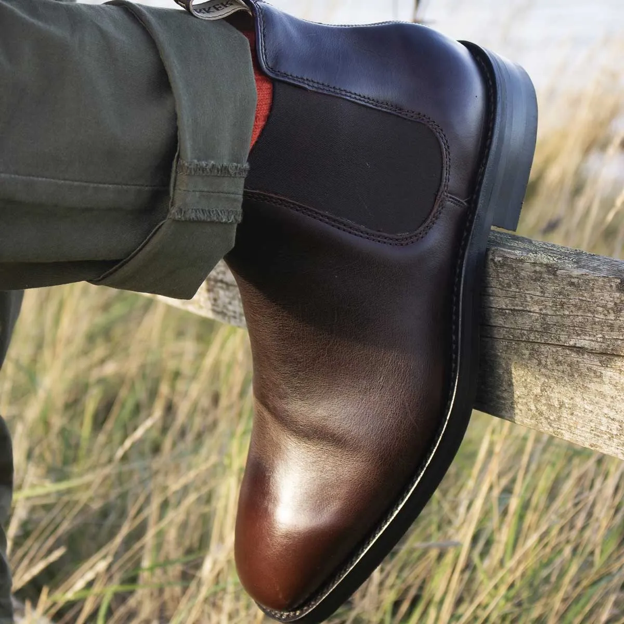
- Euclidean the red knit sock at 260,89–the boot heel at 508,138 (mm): 126
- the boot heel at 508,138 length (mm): 83
